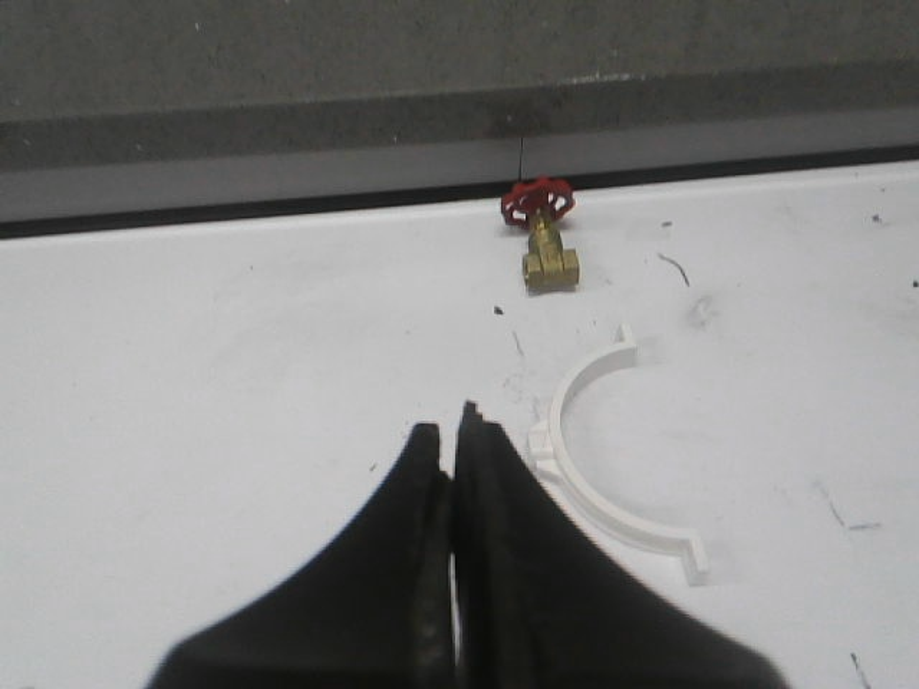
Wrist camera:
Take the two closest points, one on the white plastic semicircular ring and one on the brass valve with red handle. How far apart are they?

4.9 centimetres

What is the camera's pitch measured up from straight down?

38 deg

